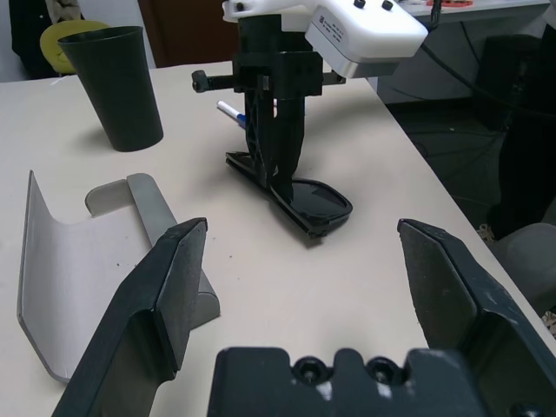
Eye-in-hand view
[request] How far back from the lens is the white-blue pen at (228, 109) in centimeters?
[reply] I'd estimate 44.9 cm.
[request] How far does the spot at (377, 71) lie from the point of view of this shot in centimeters?
[reply] Estimated at 16.9 cm.
[request] Between the spot at (474, 65) and the spot at (400, 165), which is at greater depth?
[reply] Looks like the spot at (474, 65).
[request] Tell me how far into the scene the spot at (17, 247) sits, measured from the camera. Answer in centimeters.
[reply] Close to 26.4 cm.
[request] So how far away from us is the spot at (270, 321) in this picture in centimeters?
[reply] Depth: 18.9 cm.
[request] What depth does the camera see the spot at (475, 113) at in centimeters?
[reply] It's about 195.5 cm away.
[request] How far off is the spot at (365, 273) from whoever took this picture in centimeters?
[reply] It's about 20.9 cm away.
